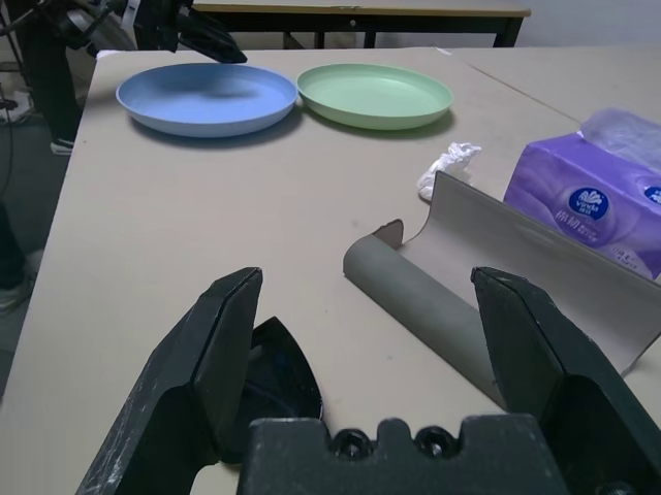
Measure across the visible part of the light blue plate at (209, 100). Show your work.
Physical span ≈ 18.5 cm
Edges: (119, 100), (295, 100)
Apparent span = 295 - 119 = 176 px
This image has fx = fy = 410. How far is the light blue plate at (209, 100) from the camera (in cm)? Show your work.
Distance from the camera = focal length × physical span / apparent span = 410 × 18.5 / 176 = 43.1 cm
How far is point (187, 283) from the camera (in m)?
0.25
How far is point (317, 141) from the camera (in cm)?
41.8
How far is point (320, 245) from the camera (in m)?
0.28
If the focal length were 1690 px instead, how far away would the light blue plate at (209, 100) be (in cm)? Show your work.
Distance from the camera = focal length × physical span / apparent span = 1690 × 18.5 / 176 = 177.6 cm
